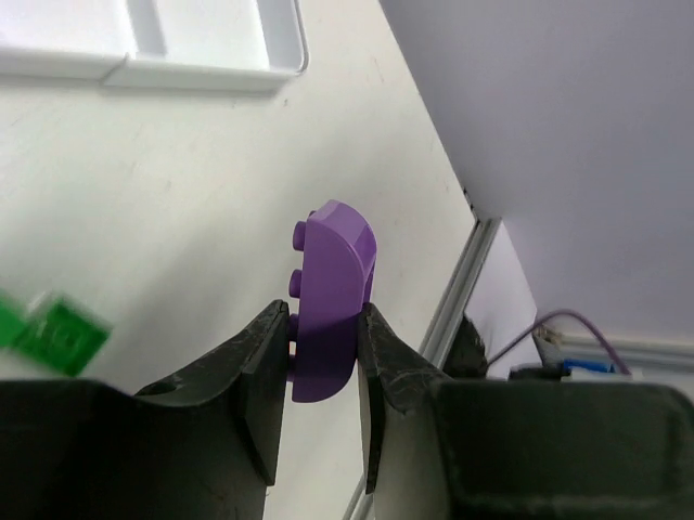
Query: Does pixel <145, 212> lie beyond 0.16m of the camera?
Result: Yes.
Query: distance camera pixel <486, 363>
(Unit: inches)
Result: About 23.3in.
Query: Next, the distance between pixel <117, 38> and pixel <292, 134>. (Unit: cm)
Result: About 14.1cm.
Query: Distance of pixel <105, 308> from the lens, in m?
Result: About 0.240m.
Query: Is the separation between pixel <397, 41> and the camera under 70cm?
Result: Yes.
